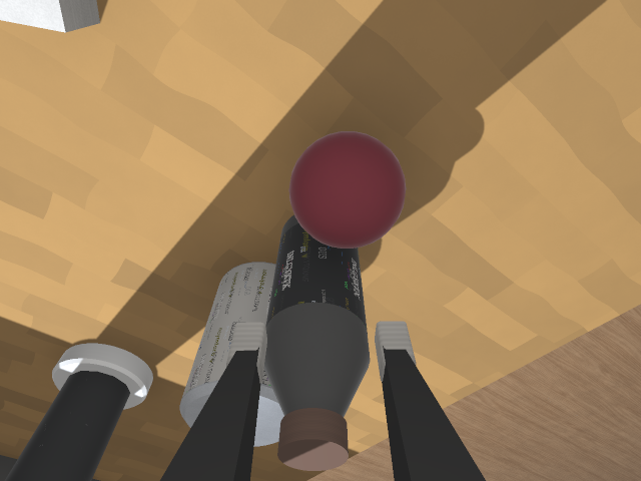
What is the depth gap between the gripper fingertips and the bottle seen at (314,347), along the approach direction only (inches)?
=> 1 in forward.
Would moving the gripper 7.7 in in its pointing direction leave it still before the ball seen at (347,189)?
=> No
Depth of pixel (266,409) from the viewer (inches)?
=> Maybe 8 in.
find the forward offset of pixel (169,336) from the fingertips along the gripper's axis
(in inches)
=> That'd be 6 in.
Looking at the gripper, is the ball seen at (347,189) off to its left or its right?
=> That's right.
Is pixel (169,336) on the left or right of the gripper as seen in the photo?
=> Pixel (169,336)? left.
